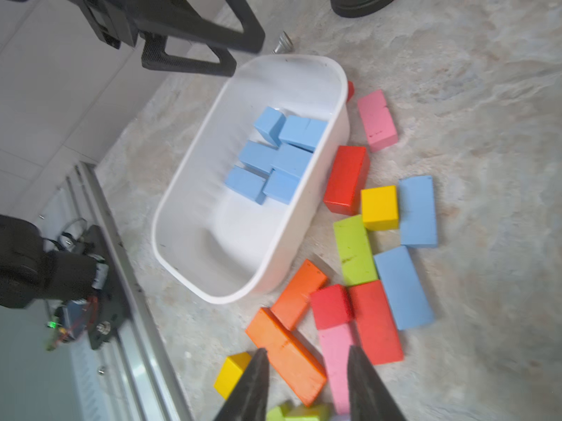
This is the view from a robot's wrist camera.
Aiming the tool tip at the yellow cube @ (378,199) without moving forward requires 62 mm right and 10 mm up.
Laterally, the green brick @ (359,271) lies away from the gripper tips by 45 mm right.
The white tray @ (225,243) sits 238 mm from the gripper's fingertips.
With respect to the gripper tips, the lateral displacement of the blue block @ (410,307) is 83 mm right.
To be level with the yellow cube @ (378,199), the gripper must still advance 139 mm.
The z-distance from the camera to the blue block @ (410,307) is 194 mm.
